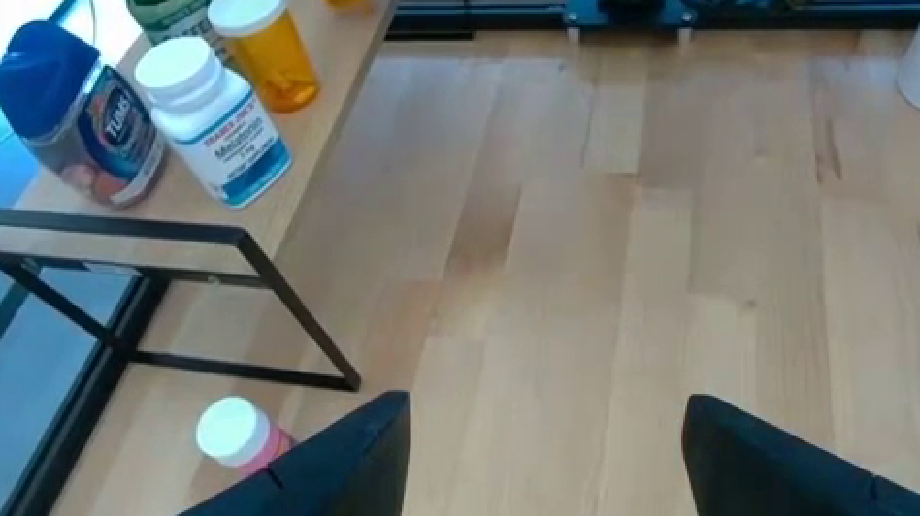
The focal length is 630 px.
**Question:** With the camera turned upside down around its lens axis, which side of the blue-capped bottle at 70,105 would the pink bottle at 243,441 be on, right or left?
1. left
2. right
**Answer:** 1

**Question:** If the image is turned a quarter turn counterclockwise, does the pink bottle at 243,441 end up lower or higher than the blue-capped bottle at 70,105?
1. higher
2. lower
**Answer:** 1

**Question:** Bucketing x into two bins where bin 0 is the right half, which does the white bottle at 208,115 fall in, column 0 or column 1?
1. column 0
2. column 1
**Answer:** 2

**Question:** Which vertical line of a 3x3 composition grid lies closer to the white bottle at 208,115: right or left?
1. left
2. right
**Answer:** 1

